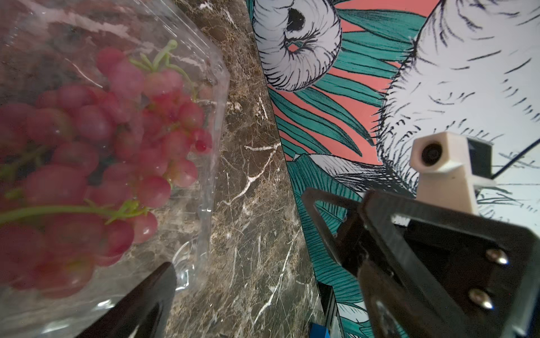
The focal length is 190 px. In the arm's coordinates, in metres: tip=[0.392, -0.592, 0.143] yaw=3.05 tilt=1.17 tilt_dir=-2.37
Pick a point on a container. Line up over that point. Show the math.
Container: at (64, 39)
Where the gripper would land: (145, 254)
Gap right in the picture ≈ -0.080 m
Gap up in the picture ≈ 0.137 m
Picture right, in the arm's axes = (cos(yaw), sin(yaw)) = (cos(3.05), sin(3.05)) = (-0.996, 0.091)
Picture up, in the arm's axes = (-sin(yaw), cos(yaw)) = (-0.091, -0.996)
Move = gap right × picture right + gap up × picture up = -0.080 × (-0.996, 0.091) + 0.137 × (-0.091, -0.996) = (0.067, -0.144) m
Target = tip + move = (0.392, -0.592) + (0.067, -0.144) = (0.459, -0.736) m
Distance to move = √(0.067² + (-0.144)²) = 0.159 m
Lined up to begin with (within 0.02 m)? 0.159 ≥ 0.02, so no
